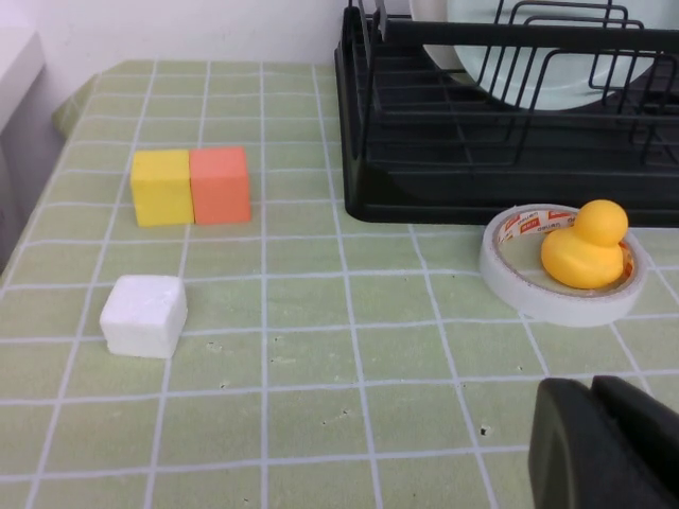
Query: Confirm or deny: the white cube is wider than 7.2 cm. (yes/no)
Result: No.
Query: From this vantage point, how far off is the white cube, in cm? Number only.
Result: 33.4
